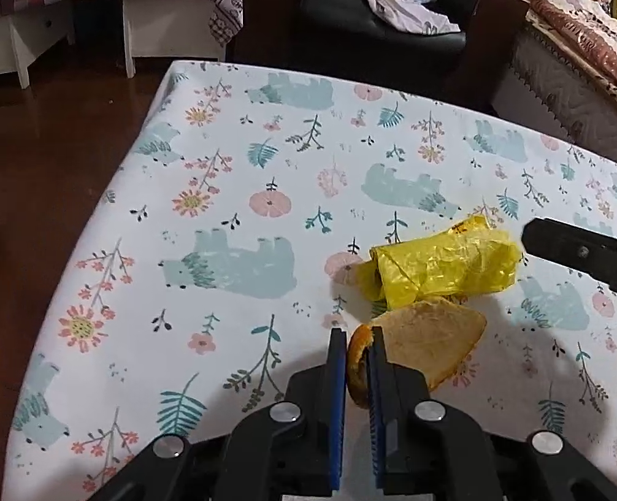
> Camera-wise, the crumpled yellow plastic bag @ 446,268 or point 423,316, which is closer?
Point 423,316.
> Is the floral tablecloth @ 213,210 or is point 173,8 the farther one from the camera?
Point 173,8.
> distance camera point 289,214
208 mm.
